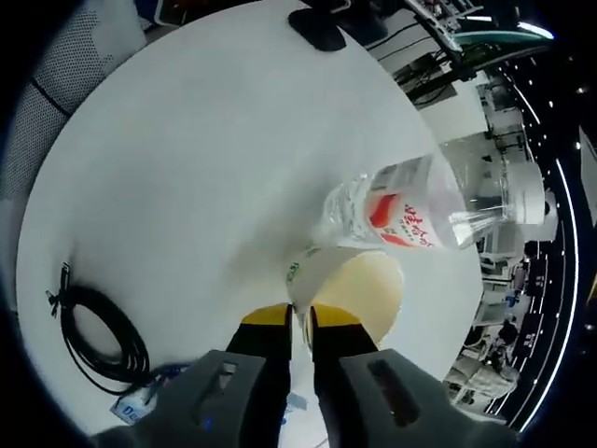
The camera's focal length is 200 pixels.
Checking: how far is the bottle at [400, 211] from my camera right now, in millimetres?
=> 103 millimetres
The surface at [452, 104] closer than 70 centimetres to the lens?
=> no
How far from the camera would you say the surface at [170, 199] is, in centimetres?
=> 12.8 centimetres
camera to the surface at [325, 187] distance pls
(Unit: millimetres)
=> 189 millimetres
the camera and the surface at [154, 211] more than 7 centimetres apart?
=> yes
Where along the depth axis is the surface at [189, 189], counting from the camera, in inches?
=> 5.3 inches
